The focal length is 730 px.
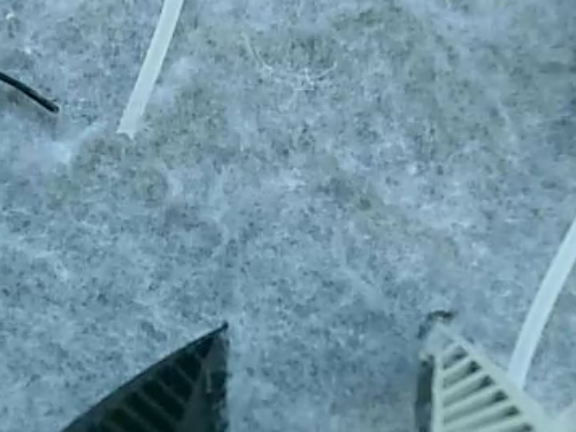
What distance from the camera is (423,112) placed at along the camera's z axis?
13.5 cm

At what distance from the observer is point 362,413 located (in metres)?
0.132

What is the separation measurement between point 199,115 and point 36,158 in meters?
0.033

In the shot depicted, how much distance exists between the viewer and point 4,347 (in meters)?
0.136

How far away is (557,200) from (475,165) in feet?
0.051

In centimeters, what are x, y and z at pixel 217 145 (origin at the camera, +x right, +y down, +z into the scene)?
(-1.3, -1.3, 13.6)

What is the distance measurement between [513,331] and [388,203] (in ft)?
0.104

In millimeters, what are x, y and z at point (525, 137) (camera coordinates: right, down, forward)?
(42, -14, 134)

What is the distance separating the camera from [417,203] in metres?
0.134

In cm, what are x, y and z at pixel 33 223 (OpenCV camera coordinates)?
(-4.9, 0.1, 13.7)

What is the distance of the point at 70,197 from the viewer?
137 mm

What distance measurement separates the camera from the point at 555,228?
133 mm

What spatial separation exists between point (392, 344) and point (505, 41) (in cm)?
5.8

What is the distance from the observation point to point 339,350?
133 mm

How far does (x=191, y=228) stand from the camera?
135mm

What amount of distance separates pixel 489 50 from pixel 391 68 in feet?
0.058

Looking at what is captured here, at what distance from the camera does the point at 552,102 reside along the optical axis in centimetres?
13.4
